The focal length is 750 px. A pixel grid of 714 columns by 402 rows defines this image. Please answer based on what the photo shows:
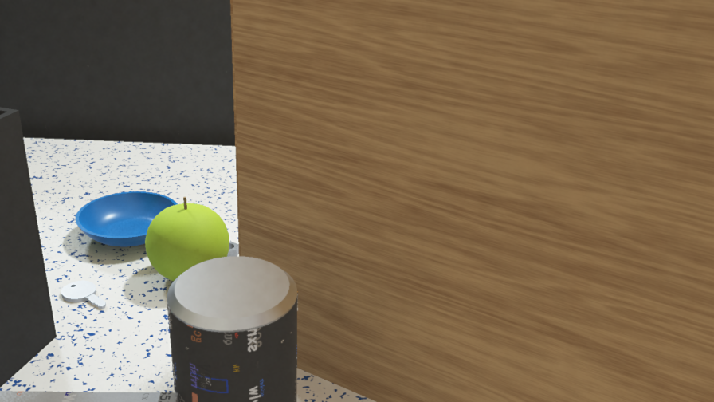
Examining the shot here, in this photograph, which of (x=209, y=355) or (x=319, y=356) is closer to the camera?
(x=209, y=355)

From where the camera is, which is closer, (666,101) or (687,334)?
(666,101)

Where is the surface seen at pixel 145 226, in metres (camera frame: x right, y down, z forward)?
(-0.190, 0.023, 0.679)

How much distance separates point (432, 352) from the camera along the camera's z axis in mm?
451

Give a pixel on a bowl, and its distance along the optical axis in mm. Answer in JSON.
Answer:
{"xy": [121, 217], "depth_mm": 690}

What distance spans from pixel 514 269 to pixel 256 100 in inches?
7.02

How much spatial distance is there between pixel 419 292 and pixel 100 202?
0.368m

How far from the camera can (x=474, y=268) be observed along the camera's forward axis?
0.413 metres

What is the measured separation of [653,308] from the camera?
0.368 meters

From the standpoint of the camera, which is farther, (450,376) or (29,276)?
(29,276)

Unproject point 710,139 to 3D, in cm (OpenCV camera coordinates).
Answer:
(15.3, -2.6, 32.6)

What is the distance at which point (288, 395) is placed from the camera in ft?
1.306

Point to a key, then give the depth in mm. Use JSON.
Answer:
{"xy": [82, 293], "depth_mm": 580}

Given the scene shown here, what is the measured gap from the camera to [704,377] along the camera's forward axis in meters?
0.368

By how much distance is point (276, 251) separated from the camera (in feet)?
1.595

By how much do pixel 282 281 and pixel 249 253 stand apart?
0.115 m

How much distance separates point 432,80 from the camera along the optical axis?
0.384 m

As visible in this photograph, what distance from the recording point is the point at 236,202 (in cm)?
73.8

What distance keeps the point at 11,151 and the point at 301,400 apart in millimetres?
239
